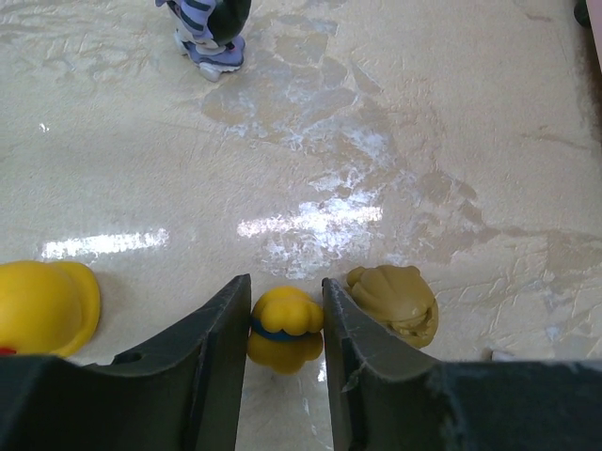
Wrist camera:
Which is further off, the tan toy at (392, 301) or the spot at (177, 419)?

the tan toy at (392, 301)

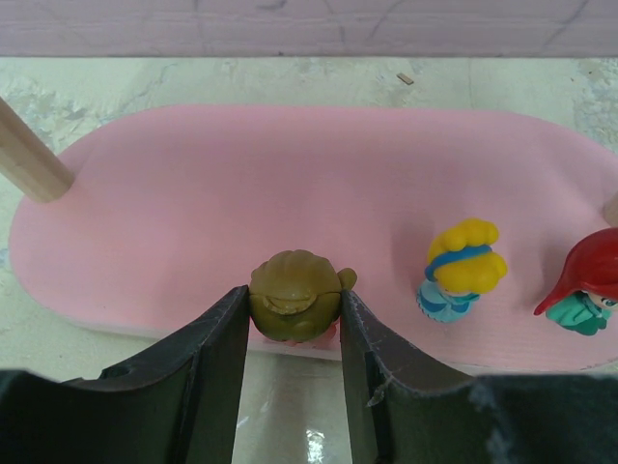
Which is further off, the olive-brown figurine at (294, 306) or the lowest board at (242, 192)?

the lowest board

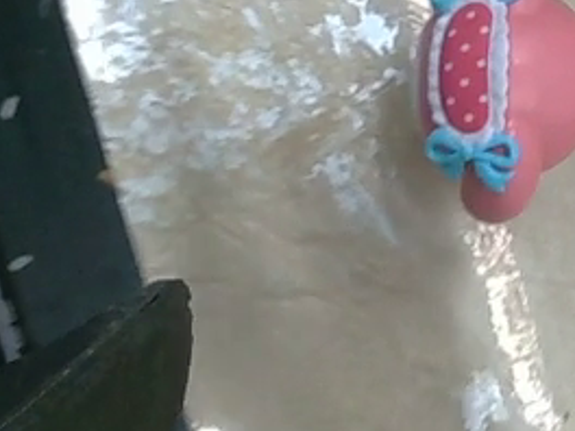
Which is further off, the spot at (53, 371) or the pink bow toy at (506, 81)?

the pink bow toy at (506, 81)

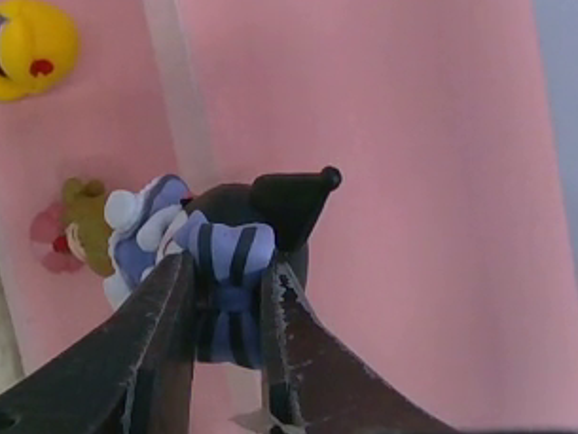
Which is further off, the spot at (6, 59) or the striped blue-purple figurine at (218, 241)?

the spot at (6, 59)

